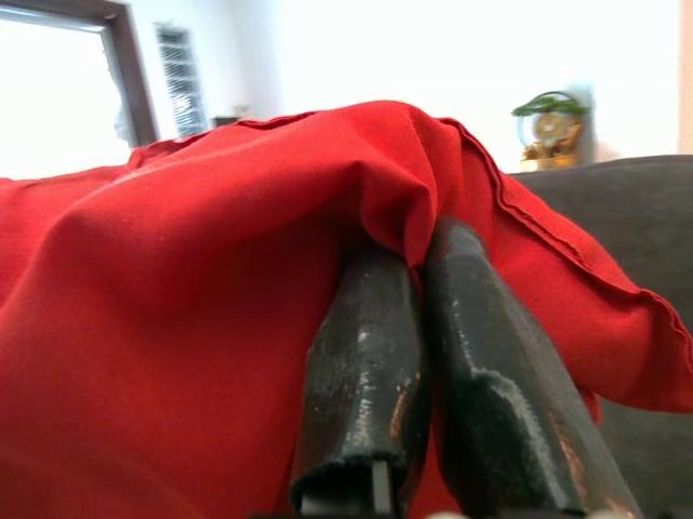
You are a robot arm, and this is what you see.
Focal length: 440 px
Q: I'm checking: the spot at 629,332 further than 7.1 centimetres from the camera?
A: Yes
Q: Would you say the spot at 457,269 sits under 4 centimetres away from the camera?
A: No
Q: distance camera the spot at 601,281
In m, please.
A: The spot at 601,281 sits about 0.103 metres away.
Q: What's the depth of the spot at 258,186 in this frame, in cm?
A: 7.0 centimetres.
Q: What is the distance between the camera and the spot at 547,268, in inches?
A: The camera is 4.2 inches from the spot at 547,268.
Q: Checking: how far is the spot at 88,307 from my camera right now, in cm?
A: That's 7.4 centimetres.
